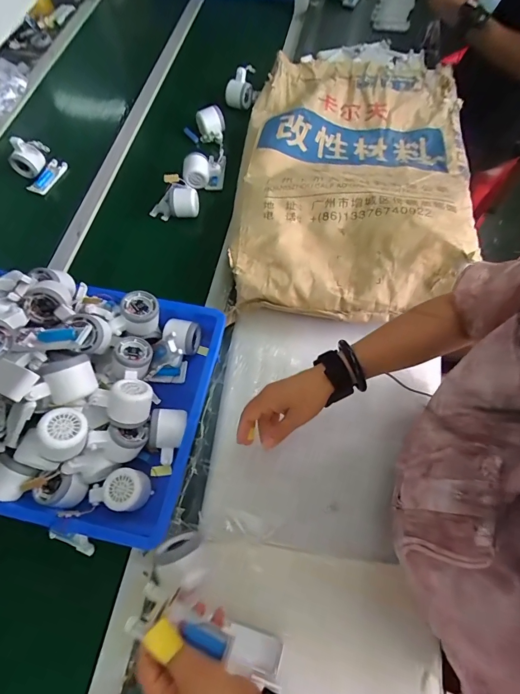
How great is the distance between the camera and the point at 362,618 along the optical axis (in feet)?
1.589

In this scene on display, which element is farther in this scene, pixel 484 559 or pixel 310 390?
pixel 310 390

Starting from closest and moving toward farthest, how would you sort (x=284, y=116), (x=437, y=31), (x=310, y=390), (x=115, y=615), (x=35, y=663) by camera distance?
1. (x=310, y=390)
2. (x=115, y=615)
3. (x=35, y=663)
4. (x=284, y=116)
5. (x=437, y=31)

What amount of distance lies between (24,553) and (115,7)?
1.706 meters

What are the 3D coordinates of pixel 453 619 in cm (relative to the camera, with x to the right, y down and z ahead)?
(14.9, 20.9, 27.0)

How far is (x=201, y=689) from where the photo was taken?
288 mm

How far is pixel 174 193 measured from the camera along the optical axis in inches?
28.56

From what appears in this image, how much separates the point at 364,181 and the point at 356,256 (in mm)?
169

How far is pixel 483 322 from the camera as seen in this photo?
365 millimetres

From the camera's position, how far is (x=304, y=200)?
65.4cm

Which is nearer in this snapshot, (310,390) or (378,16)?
(310,390)

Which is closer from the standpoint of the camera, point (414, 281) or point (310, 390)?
point (310, 390)

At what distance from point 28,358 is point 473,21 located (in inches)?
50.32

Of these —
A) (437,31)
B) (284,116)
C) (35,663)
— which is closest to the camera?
(35,663)

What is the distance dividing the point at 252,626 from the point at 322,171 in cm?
77.6

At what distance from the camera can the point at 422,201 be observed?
0.628m

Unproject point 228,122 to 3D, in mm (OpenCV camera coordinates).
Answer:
(-81, -569, 891)

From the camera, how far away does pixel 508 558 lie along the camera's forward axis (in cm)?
23.1

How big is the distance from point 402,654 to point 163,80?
1278mm

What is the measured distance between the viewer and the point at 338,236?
632mm

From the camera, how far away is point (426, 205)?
2.030ft

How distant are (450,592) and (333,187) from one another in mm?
618

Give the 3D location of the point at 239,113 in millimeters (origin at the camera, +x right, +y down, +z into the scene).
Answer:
(-52, -593, 895)
